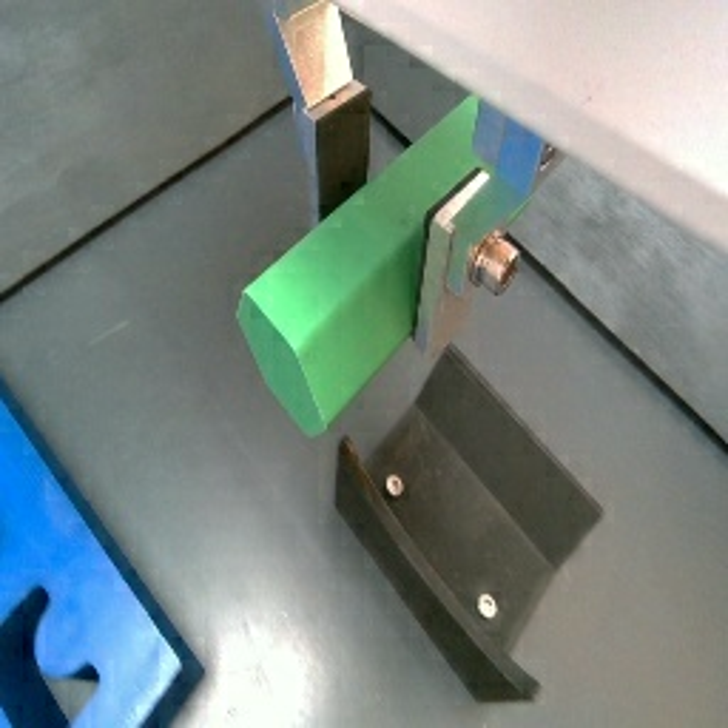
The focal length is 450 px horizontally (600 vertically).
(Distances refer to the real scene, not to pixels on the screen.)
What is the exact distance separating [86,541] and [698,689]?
34.5 centimetres

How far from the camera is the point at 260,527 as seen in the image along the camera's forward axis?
27.7 centimetres

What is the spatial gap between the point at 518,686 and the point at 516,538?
0.314 feet

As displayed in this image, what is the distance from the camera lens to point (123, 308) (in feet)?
1.09

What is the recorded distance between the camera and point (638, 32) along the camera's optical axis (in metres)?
0.06

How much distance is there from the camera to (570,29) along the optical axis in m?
0.06

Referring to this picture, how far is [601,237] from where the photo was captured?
34.3 centimetres

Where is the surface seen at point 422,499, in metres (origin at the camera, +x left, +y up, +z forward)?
(-0.043, -0.063, 0.284)

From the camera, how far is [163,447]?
292 mm

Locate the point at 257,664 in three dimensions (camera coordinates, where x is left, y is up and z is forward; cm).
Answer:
(5.5, -12.5, 24.8)

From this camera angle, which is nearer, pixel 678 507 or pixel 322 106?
pixel 322 106

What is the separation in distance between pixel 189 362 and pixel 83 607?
0.460ft

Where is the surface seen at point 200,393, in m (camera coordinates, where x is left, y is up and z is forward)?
(0.108, -0.014, 0.309)

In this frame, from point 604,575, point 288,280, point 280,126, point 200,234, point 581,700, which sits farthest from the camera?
point 280,126

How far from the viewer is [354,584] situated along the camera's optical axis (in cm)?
26.9

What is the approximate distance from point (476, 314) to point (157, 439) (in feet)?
0.80

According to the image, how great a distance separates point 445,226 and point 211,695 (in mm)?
230

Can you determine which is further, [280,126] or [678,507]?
[280,126]

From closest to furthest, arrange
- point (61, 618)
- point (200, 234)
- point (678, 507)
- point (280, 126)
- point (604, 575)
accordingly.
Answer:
point (61, 618), point (604, 575), point (678, 507), point (200, 234), point (280, 126)

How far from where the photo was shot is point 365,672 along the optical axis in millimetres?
251

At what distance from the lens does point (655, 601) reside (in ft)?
0.91

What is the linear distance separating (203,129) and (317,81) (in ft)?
0.96

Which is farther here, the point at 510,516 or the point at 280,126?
the point at 280,126
